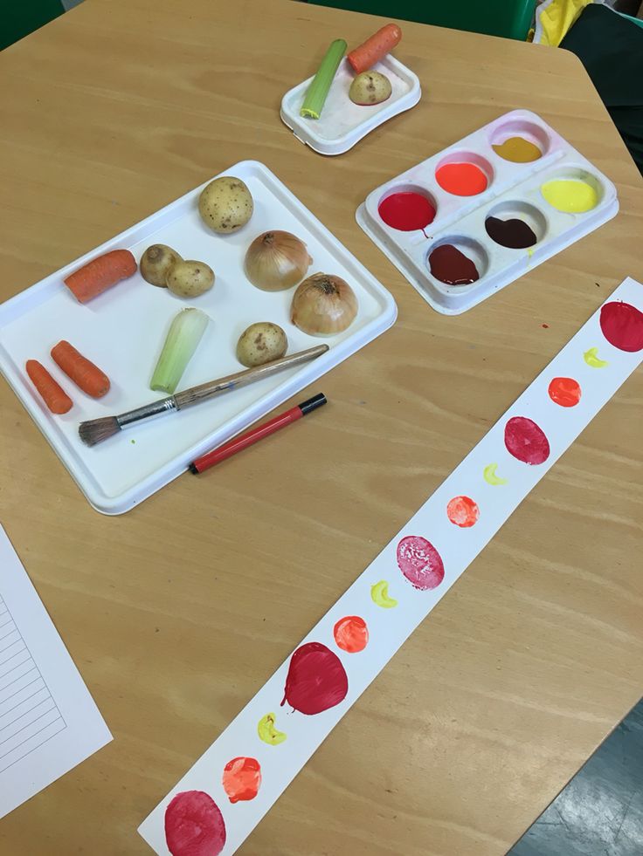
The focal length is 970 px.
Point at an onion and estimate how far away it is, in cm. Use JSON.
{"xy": [323, 304], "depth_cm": 89.3}
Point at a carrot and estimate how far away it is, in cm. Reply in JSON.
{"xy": [100, 274], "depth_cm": 92.0}
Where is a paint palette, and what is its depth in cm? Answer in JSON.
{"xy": [487, 209], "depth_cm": 95.6}
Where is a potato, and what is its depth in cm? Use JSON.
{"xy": [225, 204], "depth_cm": 94.4}
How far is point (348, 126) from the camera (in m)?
1.014
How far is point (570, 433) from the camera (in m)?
0.866
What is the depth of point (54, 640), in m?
0.798
